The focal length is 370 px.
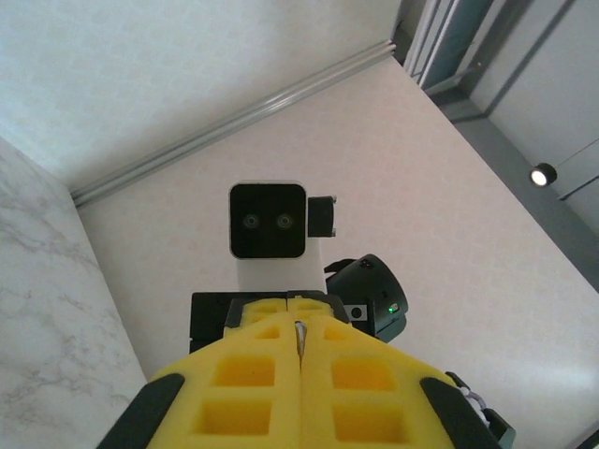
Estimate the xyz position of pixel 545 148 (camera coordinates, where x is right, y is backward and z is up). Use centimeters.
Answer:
(206.6, -303.6, 62.6)

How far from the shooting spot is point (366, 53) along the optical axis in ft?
3.333

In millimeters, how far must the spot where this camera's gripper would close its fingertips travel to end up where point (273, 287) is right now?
114

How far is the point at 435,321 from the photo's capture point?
80.3 centimetres

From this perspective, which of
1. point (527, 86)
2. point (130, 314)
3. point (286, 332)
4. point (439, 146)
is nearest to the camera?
point (286, 332)

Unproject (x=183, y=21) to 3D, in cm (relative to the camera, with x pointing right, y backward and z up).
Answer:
(-20.8, -66.1, 36.7)

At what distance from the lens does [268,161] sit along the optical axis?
93.9 cm

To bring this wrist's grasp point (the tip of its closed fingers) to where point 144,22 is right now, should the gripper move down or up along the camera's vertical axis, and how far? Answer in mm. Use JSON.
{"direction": "up", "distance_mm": 375}

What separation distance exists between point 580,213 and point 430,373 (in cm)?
378.9

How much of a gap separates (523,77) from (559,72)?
29.4 centimetres

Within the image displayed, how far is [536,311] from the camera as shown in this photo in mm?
812

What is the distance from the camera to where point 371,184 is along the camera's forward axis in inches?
36.16

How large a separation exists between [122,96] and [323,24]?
0.478 metres

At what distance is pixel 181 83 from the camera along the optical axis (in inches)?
30.58

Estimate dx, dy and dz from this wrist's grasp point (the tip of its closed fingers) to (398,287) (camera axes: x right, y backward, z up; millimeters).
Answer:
(74, -180, -19)

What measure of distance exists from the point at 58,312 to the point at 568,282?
3.343ft

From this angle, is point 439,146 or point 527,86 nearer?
point 439,146

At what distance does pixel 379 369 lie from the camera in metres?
0.070

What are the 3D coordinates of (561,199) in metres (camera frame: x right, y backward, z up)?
(2.256, -3.114, 0.200)

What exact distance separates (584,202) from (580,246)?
361 mm

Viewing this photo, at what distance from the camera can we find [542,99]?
286.1cm

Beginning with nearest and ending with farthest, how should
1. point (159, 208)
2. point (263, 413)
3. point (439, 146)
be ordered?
point (263, 413) → point (159, 208) → point (439, 146)

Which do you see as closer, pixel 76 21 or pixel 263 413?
pixel 263 413

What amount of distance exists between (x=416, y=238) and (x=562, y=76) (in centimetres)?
266.6

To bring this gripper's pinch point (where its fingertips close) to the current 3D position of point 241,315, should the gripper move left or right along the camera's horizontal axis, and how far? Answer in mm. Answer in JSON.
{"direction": "left", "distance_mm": 25}

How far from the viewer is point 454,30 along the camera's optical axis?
271.9cm

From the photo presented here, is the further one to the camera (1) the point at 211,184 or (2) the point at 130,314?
(1) the point at 211,184
